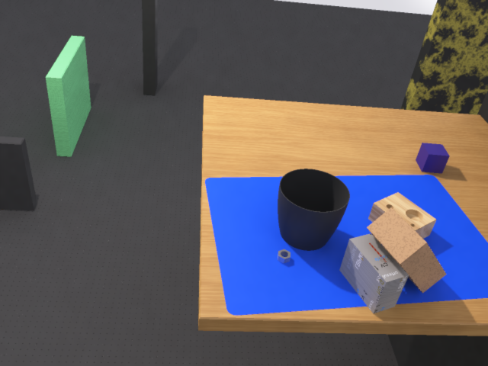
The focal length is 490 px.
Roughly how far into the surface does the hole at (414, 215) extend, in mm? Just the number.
11

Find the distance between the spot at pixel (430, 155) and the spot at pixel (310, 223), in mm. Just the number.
399

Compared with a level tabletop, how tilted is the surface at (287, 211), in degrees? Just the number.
85

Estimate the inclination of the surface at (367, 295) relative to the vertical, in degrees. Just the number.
0

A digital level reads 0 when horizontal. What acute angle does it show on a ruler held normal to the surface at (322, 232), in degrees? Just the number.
9

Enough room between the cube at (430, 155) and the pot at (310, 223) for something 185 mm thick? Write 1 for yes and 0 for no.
1

